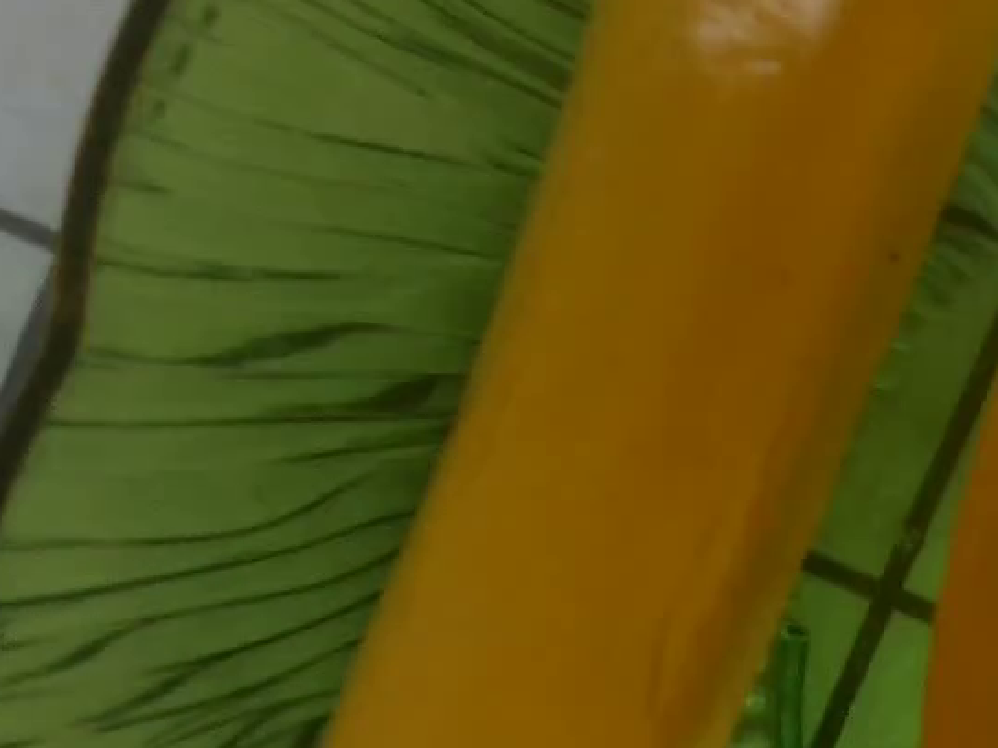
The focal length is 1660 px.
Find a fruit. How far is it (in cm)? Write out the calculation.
Pixel: (793, 43)
Edges: (426, 507), (770, 637)
Size in the image = sqrt((770 - 426)^2 + (637 - 507)^2) = 368 px
Actual size ≈ 3.2 cm
Distance = focal length * actual size / size in the image = 1660 * 3.2 / 368 = 14.4 cm
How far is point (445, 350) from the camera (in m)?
0.171
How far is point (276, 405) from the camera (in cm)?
16.2
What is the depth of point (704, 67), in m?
0.141
